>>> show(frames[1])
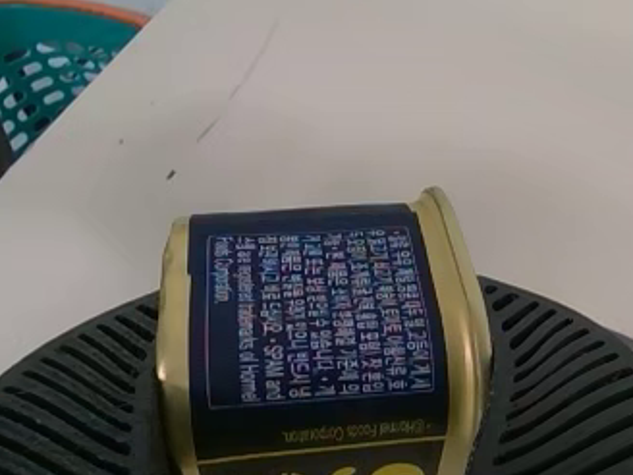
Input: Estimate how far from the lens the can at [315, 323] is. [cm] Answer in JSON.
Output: {"value_cm": 10.9}
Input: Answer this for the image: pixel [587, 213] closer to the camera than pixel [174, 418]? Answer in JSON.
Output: {"value": false}
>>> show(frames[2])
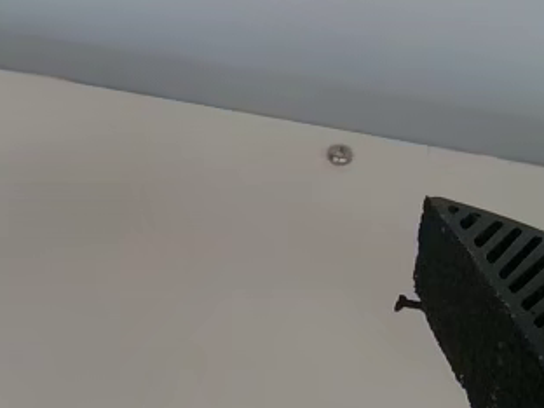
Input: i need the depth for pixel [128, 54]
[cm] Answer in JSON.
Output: {"value_cm": 44.4}
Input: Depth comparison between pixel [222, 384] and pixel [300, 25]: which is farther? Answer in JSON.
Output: {"value": "pixel [300, 25]"}
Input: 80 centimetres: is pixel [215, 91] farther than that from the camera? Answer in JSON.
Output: {"value": false}
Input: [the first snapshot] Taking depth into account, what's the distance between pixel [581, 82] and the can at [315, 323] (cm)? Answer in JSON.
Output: {"value_cm": 34.0}
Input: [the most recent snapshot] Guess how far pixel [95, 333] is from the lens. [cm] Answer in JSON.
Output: {"value_cm": 32.1}
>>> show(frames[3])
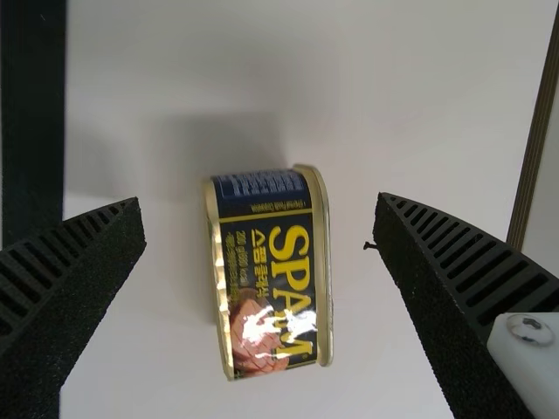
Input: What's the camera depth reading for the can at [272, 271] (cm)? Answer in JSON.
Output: {"value_cm": 13.1}
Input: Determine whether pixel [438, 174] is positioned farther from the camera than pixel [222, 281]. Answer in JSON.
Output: {"value": true}
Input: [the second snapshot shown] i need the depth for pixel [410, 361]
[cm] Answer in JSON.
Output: {"value_cm": 32.0}
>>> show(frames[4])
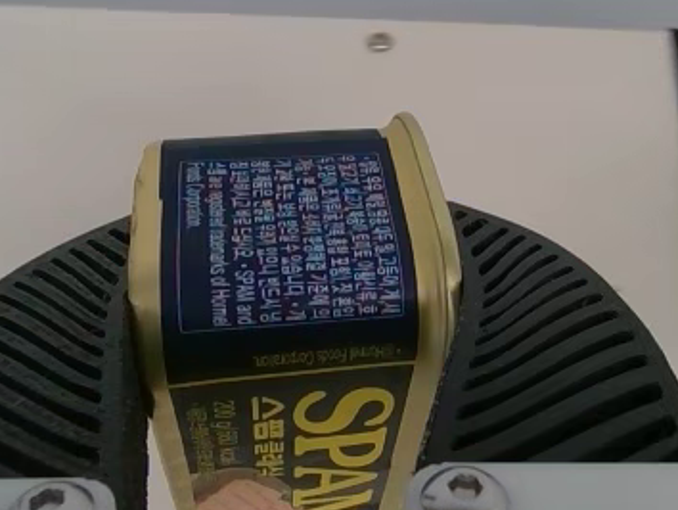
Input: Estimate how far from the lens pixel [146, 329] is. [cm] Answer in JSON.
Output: {"value_cm": 10.1}
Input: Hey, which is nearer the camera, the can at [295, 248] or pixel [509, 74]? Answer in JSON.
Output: {"value": "can at [295, 248]"}
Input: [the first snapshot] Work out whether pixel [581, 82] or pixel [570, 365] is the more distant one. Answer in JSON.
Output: {"value": "pixel [581, 82]"}
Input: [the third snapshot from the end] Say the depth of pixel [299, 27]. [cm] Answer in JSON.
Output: {"value_cm": 40.2}
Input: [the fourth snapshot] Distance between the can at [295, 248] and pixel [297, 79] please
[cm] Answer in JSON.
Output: {"value_cm": 33.1}
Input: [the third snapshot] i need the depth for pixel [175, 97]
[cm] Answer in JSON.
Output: {"value_cm": 16.8}
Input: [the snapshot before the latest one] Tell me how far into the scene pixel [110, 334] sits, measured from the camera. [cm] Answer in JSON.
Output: {"value_cm": 17.8}
